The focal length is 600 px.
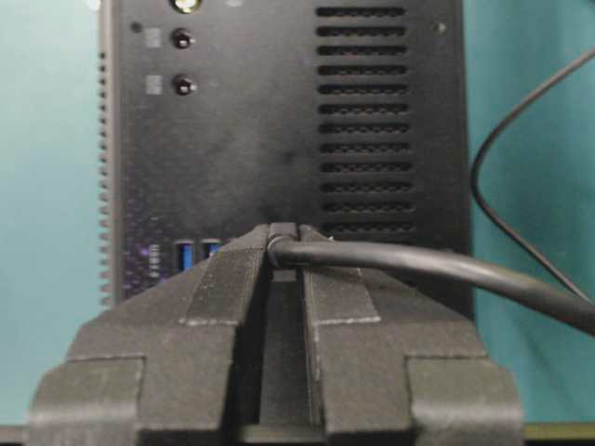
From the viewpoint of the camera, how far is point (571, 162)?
39.0 cm

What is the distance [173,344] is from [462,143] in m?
0.139

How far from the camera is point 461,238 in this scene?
0.636ft

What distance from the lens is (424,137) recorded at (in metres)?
0.193

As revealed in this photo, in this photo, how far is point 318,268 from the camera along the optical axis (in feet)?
0.386

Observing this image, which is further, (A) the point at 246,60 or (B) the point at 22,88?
(B) the point at 22,88

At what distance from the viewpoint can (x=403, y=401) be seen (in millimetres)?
78

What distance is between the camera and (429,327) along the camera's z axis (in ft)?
0.284

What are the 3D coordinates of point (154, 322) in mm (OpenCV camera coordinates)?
(-21, 13, 89)

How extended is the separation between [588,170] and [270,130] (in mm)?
285

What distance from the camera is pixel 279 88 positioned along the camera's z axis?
18.9cm

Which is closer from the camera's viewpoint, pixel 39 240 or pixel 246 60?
pixel 246 60

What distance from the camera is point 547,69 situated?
1.268ft

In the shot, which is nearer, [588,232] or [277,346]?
[277,346]

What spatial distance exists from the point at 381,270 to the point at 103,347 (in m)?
0.054

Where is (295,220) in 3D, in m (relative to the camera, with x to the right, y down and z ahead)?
(0.001, -0.004, 0.189)

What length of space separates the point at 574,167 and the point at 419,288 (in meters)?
0.250
